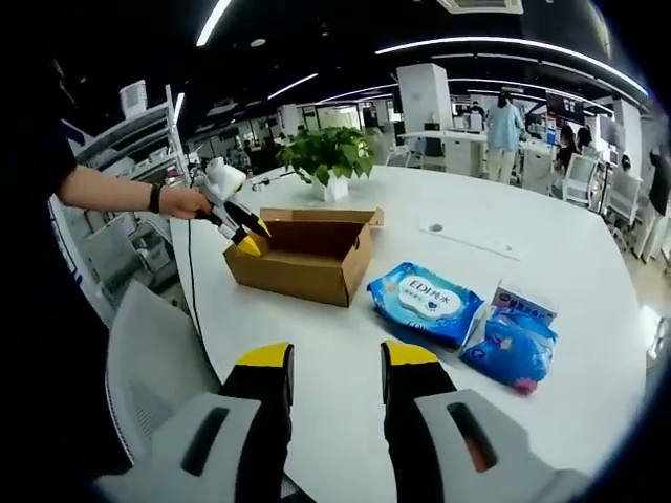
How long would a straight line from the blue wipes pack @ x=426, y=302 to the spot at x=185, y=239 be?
101.1 cm
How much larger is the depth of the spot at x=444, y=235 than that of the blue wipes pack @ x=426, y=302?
20.9 cm
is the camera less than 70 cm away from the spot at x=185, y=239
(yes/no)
No
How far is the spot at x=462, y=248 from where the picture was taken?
45.9 cm
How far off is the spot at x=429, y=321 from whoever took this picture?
28.1 cm
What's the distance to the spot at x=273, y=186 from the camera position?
130.0 cm
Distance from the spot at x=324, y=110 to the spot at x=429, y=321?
626.4 cm
